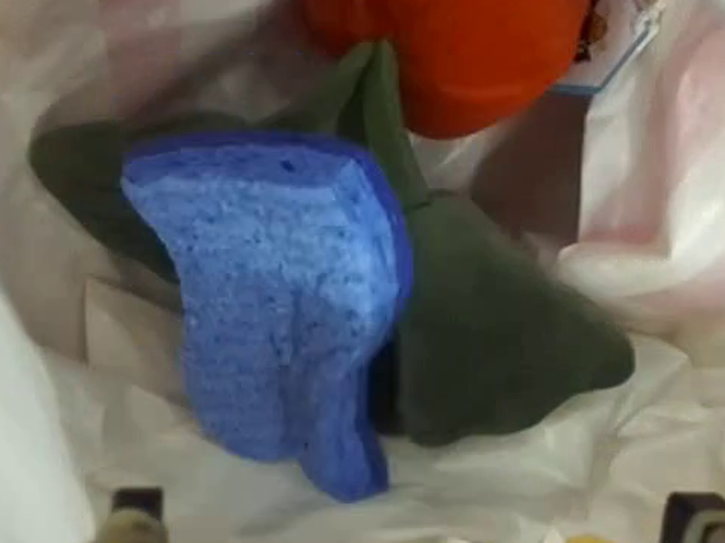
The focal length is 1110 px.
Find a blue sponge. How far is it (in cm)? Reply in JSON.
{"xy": [269, 205], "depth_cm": 26.7}
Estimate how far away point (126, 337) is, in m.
0.34
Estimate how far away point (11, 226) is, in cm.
33.3
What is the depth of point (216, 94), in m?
0.32
